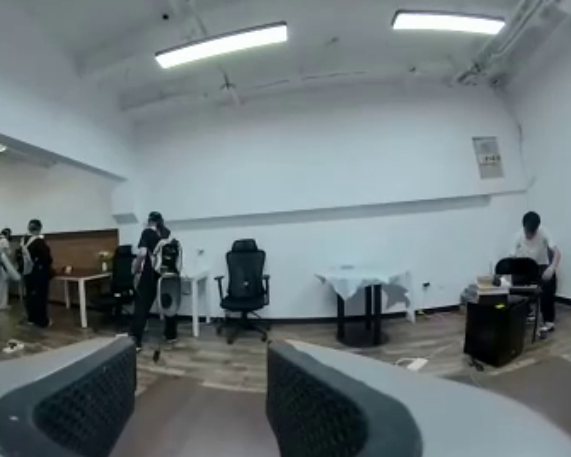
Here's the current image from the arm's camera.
Depth to the point at <309, 290>, please. Round it.

3.6 metres.

How far off is the point at <420, 338> from whoever took this picture? Round it.

2.9 metres.

Estimate the real-world distance between the point at <316, 96> and the point at <84, 318>. Round it.

4.6 metres.

Are the camera and the point at <348, 324> separated by more than 7 metres? Answer yes or no.

No.

So how far away from us is the point at <311, 285> in this picture? Round it.

3.6 metres.

Calculate the distance from the point at <348, 324> to the point at <420, 338>. Round it.

0.9 metres.

